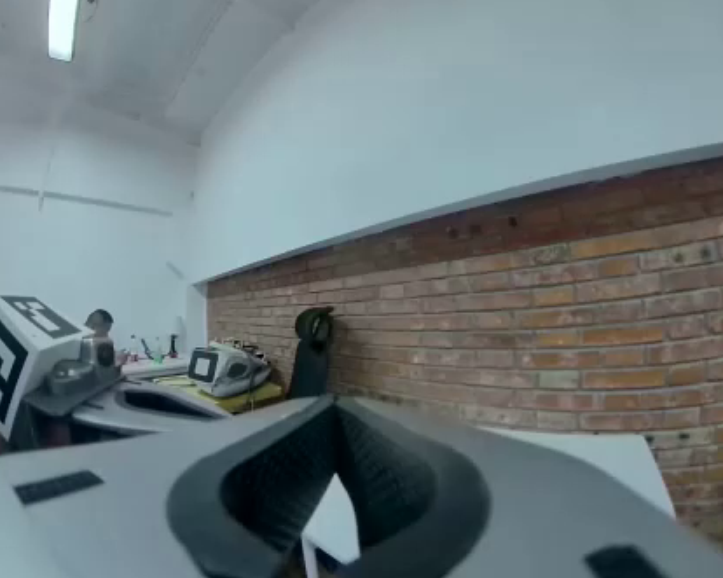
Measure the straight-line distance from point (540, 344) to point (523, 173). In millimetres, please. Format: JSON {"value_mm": 454}
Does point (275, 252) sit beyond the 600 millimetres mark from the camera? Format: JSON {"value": true}
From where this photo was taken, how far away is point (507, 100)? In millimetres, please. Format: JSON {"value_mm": 573}
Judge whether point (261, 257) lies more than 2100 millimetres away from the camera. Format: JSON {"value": false}
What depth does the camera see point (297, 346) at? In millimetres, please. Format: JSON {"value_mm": 1183}
